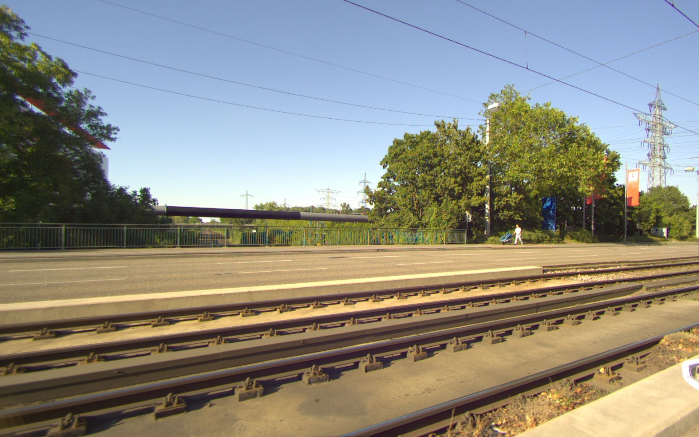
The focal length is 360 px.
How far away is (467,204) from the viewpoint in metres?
31.0

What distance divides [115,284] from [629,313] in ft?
36.8

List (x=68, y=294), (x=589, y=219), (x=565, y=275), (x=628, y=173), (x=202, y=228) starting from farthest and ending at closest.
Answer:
(x=589, y=219) → (x=628, y=173) → (x=202, y=228) → (x=565, y=275) → (x=68, y=294)

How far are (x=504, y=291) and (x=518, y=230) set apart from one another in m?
24.3

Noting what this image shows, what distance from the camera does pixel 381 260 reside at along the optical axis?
15171mm

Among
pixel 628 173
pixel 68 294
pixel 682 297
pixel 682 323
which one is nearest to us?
pixel 682 323

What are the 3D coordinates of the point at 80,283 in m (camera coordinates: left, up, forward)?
(6.51, -1.43, 8.59)

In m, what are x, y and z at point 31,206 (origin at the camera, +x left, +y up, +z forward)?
(15.40, 0.66, 17.20)

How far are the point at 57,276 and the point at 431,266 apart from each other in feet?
37.3

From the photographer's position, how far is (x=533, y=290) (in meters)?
8.53

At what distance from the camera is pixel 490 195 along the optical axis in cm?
3548

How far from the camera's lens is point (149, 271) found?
1093cm

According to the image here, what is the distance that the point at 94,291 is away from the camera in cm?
759

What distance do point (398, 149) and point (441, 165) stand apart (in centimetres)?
620

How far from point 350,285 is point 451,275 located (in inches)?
133

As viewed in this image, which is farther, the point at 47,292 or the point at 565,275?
the point at 565,275

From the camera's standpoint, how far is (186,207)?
35210 millimetres

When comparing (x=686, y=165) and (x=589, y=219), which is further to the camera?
(x=589, y=219)

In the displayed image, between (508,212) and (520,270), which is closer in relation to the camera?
(520,270)

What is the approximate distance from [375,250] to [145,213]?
1561 cm

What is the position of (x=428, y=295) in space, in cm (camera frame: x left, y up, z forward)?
(-183, -171, 861)

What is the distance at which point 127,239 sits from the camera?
21.8 meters

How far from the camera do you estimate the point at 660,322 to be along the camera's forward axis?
252 inches
